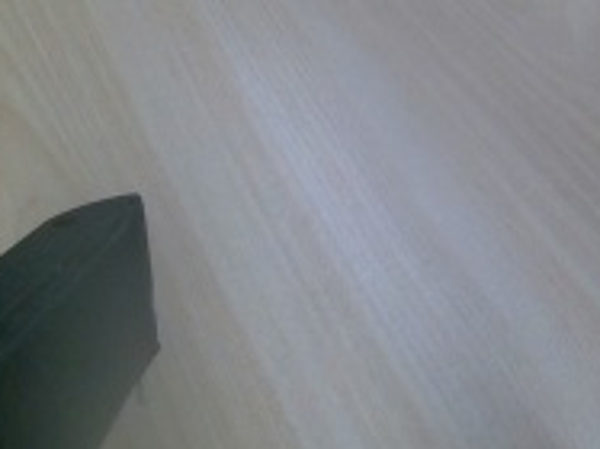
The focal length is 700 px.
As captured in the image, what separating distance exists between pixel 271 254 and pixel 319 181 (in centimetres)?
2.6

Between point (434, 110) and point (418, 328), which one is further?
point (434, 110)

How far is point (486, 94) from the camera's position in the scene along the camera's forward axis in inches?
8.08

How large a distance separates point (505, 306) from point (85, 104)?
0.458ft

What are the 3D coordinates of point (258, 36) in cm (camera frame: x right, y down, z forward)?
(-1.3, -6.1, 22.7)

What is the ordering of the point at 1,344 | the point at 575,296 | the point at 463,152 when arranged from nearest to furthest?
the point at 1,344, the point at 575,296, the point at 463,152

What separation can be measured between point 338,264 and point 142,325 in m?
0.097

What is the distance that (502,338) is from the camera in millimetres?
172

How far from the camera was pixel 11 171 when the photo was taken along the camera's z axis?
0.704 feet

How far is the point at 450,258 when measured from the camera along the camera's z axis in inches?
7.21

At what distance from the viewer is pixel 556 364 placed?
6.57 inches

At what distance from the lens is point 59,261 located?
81 millimetres

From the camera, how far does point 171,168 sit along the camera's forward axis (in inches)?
8.18

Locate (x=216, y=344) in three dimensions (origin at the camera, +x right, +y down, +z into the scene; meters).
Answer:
(-0.020, 0.030, 0.182)

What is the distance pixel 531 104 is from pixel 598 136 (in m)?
0.022

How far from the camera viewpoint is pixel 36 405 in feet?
0.238

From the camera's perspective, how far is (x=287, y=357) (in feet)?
0.582

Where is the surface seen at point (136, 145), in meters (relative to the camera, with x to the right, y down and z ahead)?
(-0.047, -0.024, 0.213)

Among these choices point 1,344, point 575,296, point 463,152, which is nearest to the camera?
point 1,344

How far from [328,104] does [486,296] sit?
0.249 feet

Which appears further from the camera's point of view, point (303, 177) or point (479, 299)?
point (303, 177)

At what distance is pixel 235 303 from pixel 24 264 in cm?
10.7

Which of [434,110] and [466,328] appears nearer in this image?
[466,328]
